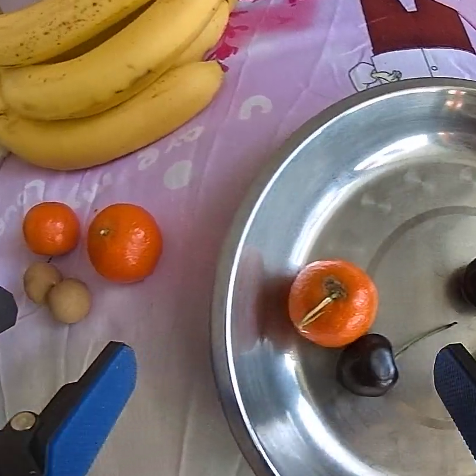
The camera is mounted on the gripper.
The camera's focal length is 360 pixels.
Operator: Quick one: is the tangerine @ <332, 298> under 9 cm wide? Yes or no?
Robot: Yes
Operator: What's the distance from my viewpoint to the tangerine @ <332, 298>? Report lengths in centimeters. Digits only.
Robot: 15.1
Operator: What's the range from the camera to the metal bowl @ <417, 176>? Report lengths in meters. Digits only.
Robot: 0.199
